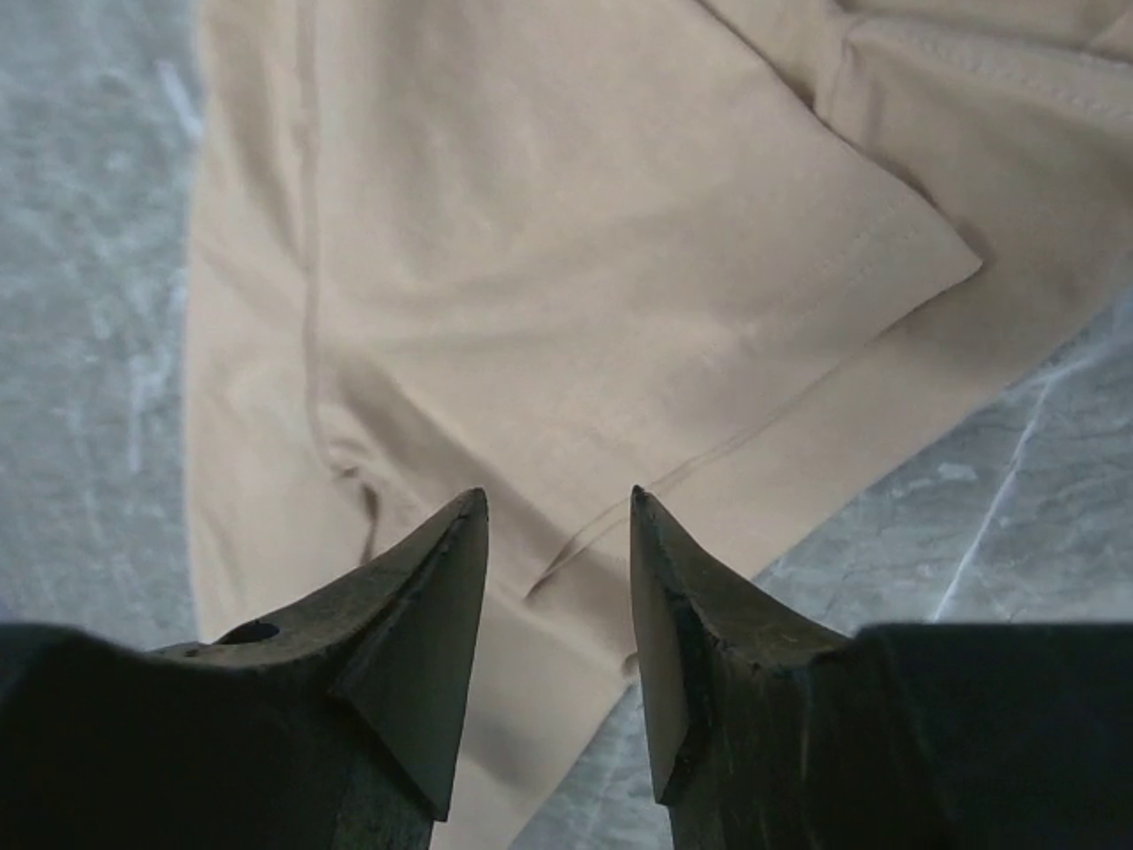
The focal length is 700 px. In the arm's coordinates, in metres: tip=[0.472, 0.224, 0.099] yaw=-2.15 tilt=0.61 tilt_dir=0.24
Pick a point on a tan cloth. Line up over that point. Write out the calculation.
Tan cloth: pixel (556, 255)
Spot straight below the gripper: (677, 382)
Offset right in the image ≈ -0.038 m
Offset up in the image ≈ 0.035 m
Image right, in the arm's axes = (cos(yaw), sin(yaw)) = (cos(-2.15), sin(-2.15)) = (-0.547, -0.837)
Image up, in the arm's axes = (-sin(yaw), cos(yaw)) = (0.837, -0.547)
Move = offset right × image right + offset up × image up = -0.038 × (-0.547, -0.837) + 0.035 × (0.837, -0.547) = (0.050, 0.013) m
Goal = tip + move = (0.472, 0.224) + (0.050, 0.013) = (0.522, 0.237) m
Length of the move = √(0.050² + 0.013²) = 0.052 m
Lined up before moving (within 0.02 m)? 0.052 ≥ 0.02, so no
